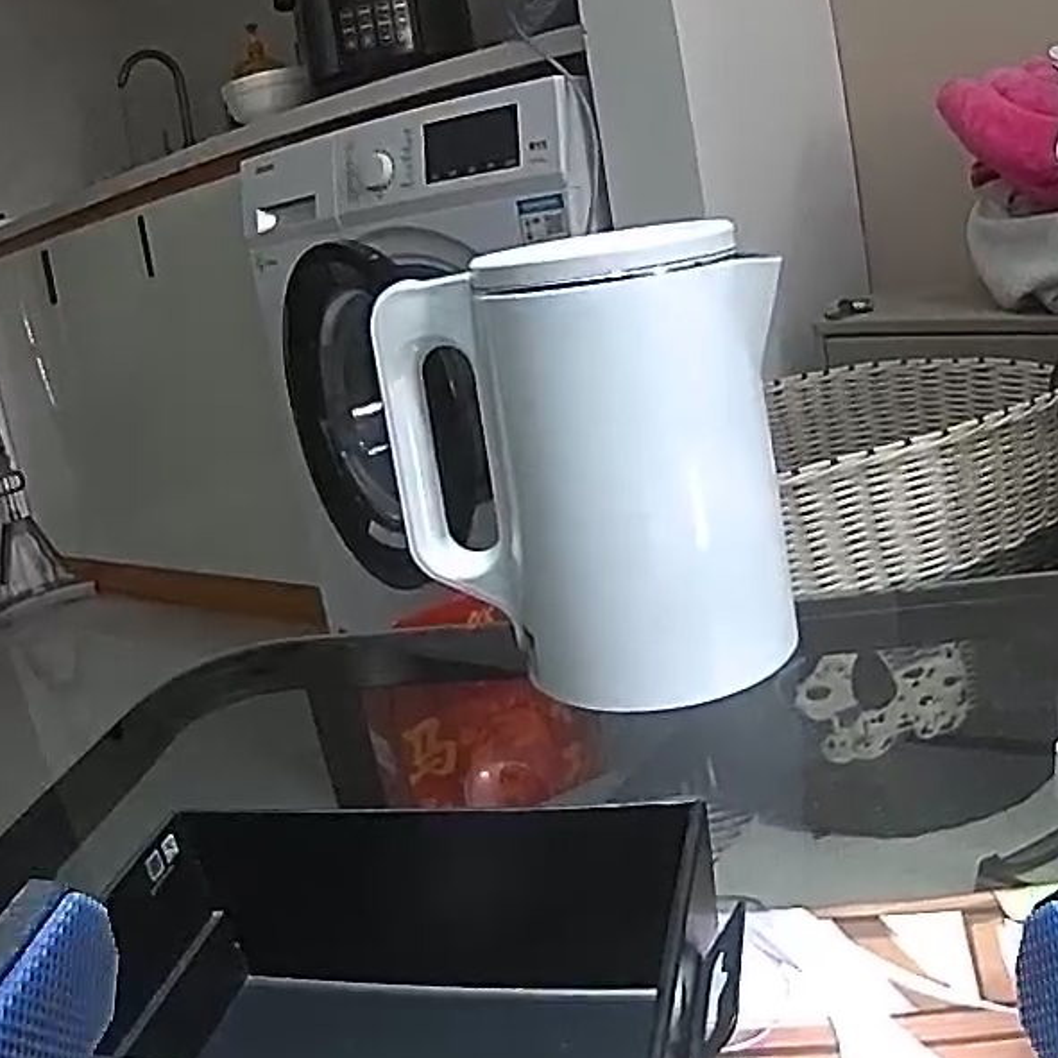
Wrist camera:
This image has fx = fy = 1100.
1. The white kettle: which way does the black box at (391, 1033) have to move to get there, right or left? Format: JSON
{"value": "right"}
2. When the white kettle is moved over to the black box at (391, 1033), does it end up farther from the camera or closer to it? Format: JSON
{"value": "closer"}
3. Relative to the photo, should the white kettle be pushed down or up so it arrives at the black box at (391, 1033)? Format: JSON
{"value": "down"}
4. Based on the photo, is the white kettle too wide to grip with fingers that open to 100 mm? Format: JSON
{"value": true}
